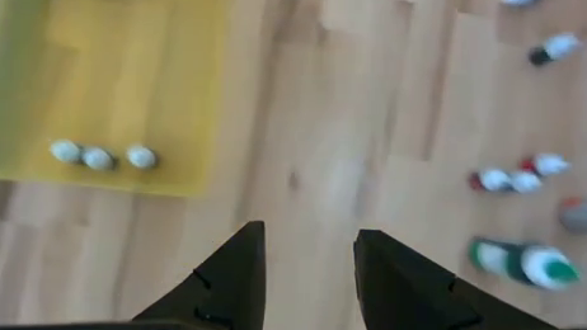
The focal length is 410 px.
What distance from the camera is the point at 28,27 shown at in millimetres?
370

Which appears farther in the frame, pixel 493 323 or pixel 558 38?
pixel 558 38

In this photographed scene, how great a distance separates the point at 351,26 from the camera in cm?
40.8

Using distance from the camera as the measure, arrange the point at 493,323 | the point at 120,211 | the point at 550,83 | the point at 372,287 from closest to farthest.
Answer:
1. the point at 493,323
2. the point at 372,287
3. the point at 120,211
4. the point at 550,83

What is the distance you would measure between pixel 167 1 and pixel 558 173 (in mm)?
419

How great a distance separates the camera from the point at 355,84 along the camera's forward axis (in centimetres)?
40.4

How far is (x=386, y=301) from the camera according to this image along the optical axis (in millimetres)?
82

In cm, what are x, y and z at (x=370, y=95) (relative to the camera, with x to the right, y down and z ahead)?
(7.4, -6.7, 40.4)

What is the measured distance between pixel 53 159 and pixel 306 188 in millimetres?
233

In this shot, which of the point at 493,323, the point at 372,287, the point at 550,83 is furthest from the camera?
the point at 550,83

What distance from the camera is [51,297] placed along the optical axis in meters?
0.36

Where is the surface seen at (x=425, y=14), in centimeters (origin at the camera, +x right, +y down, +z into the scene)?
(13.0, -15.0, 41.5)

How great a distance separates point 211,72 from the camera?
15.48 inches

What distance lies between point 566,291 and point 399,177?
197 millimetres

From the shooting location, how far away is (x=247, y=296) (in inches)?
2.67

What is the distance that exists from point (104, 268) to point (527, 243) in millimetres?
404

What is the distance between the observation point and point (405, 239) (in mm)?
396

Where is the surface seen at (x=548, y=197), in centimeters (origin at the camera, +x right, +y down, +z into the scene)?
(25.0, 3.2, 41.1)

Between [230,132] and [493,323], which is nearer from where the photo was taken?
[493,323]

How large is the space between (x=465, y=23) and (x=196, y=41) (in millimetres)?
268

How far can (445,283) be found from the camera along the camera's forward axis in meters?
0.07

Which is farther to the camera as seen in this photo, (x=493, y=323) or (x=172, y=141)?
(x=172, y=141)

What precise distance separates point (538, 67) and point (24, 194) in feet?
1.68
